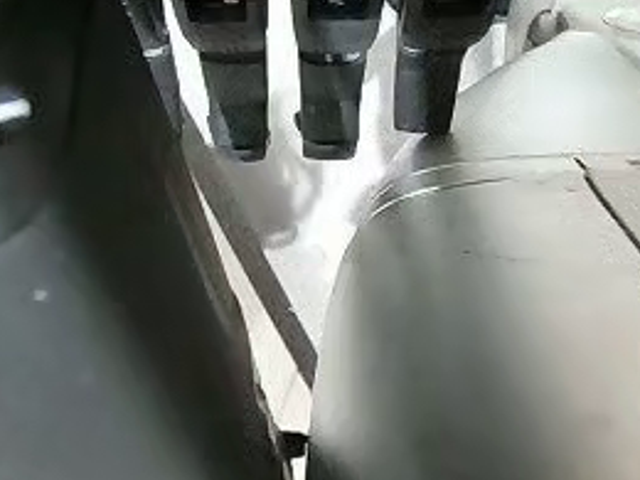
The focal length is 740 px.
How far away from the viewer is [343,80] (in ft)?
0.57

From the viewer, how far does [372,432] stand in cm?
9.0

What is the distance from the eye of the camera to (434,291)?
101 millimetres

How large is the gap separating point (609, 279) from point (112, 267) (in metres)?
0.07

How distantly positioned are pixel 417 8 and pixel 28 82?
0.10 meters

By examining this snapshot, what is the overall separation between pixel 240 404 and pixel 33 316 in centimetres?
2.8

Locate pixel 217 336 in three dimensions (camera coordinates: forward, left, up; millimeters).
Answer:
(71, 10, -9)

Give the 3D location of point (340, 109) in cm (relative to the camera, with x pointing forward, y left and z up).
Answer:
(18.3, -0.5, 3.1)

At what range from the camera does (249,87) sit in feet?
0.55

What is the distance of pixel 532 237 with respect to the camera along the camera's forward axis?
107 millimetres

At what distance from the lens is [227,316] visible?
0.08 metres

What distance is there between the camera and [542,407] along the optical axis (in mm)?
80

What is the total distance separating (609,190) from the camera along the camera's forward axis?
0.12 metres

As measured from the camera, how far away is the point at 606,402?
0.08 m

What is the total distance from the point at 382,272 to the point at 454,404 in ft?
0.10

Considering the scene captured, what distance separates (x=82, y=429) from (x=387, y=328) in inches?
1.92

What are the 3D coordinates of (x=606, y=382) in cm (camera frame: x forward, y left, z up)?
(8.1, -3.1, -1.6)
